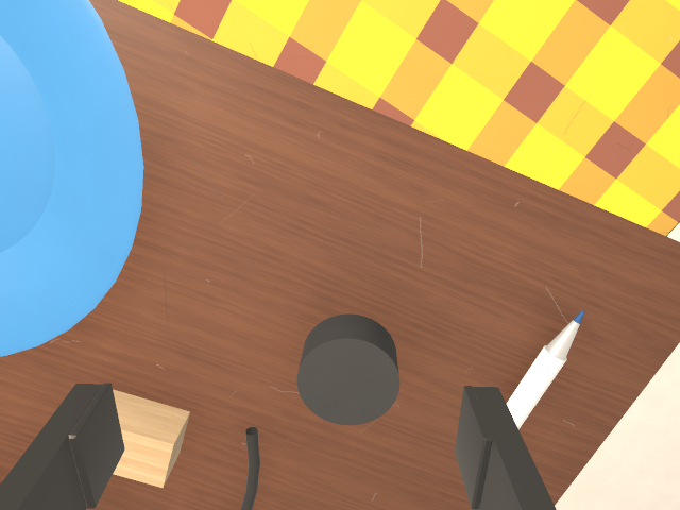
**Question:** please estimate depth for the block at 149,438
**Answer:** about 25.7 centimetres

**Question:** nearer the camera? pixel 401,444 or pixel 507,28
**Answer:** pixel 507,28

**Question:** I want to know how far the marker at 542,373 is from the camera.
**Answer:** about 25.0 centimetres

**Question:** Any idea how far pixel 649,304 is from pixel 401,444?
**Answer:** about 15.2 centimetres

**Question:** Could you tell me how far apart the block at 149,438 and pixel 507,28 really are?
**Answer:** about 26.1 centimetres

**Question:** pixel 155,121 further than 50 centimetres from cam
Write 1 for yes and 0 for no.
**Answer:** 0

